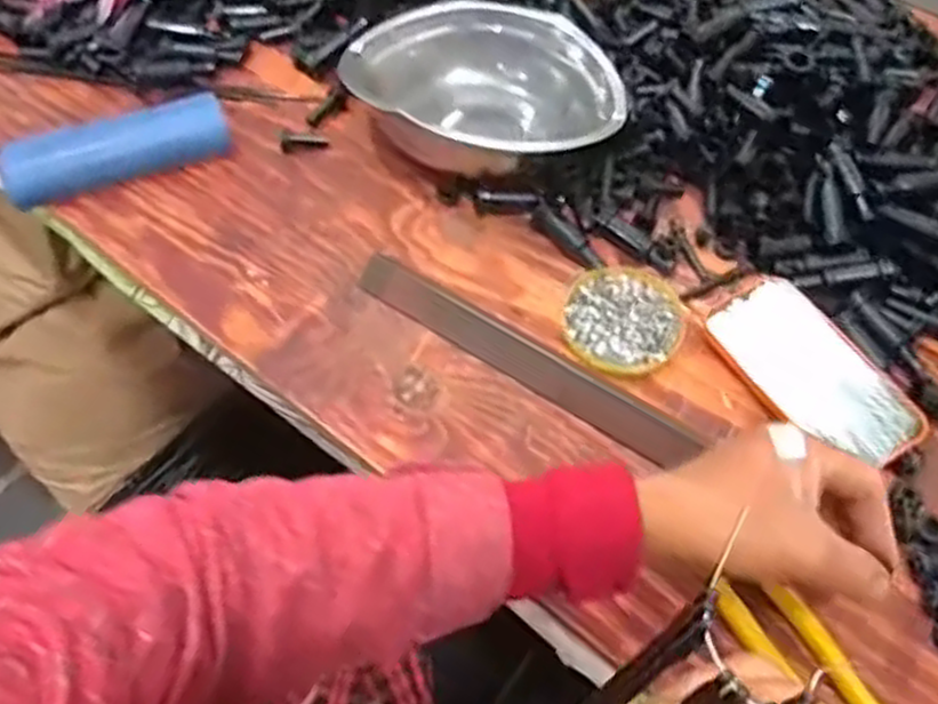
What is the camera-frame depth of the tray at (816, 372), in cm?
56.6
